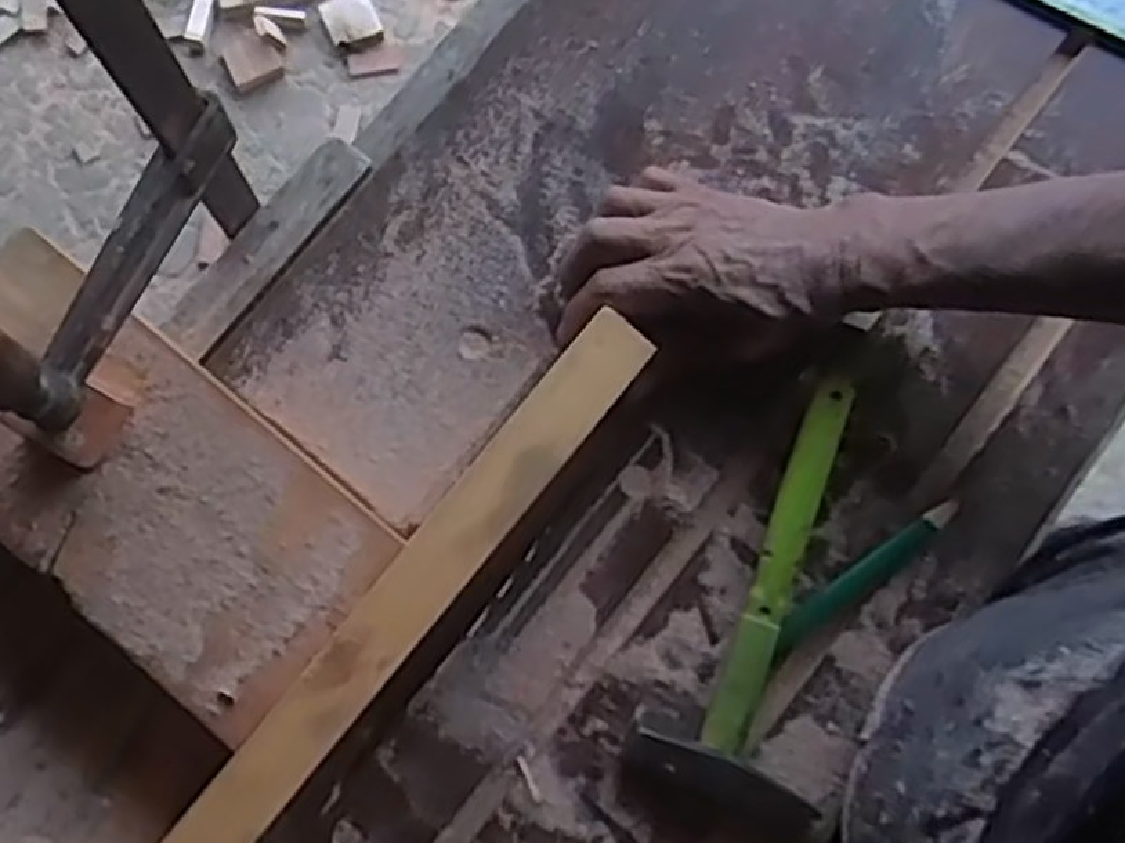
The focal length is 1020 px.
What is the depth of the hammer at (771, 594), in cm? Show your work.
Edges: (825, 380), (788, 834)
Real size across the line of sight ≈ 22.8 cm
Size in pixels = √((825 - 788)² + (834 - 380)²) = 456 px
Depth = focal length · real size / size in pixels = 1020 · 22.8 / 456 = 51.0 cm
